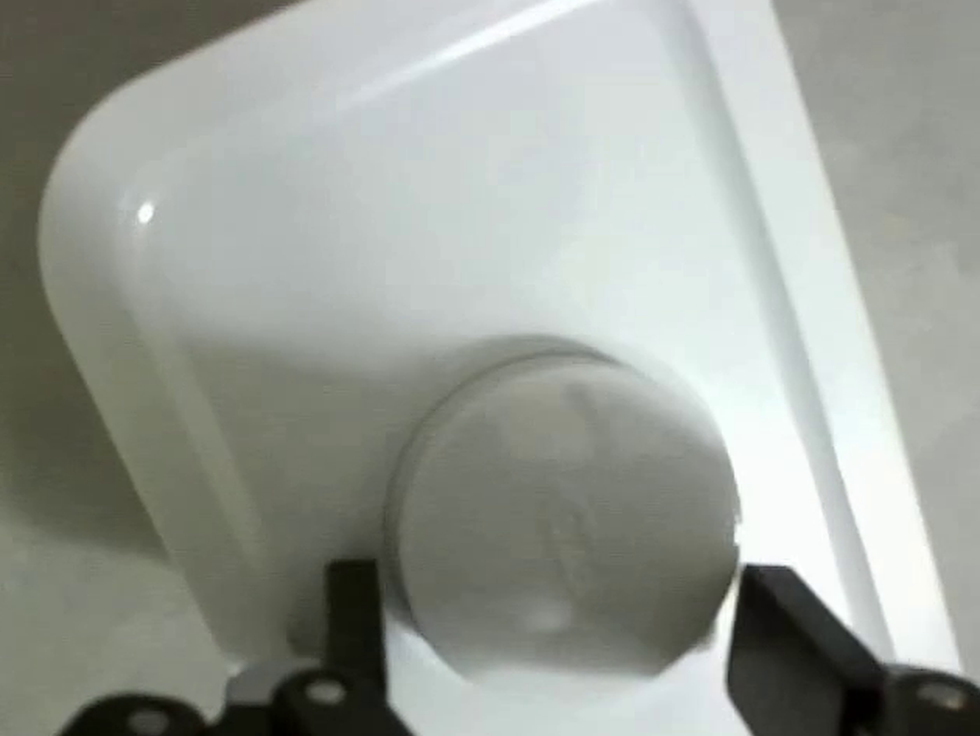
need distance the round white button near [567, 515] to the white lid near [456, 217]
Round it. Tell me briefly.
Roughly 4 centimeters.
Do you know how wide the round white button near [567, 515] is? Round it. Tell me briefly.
Best guess: 5 centimeters.
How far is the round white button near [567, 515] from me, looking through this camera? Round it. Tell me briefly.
Depth: 16 centimeters.
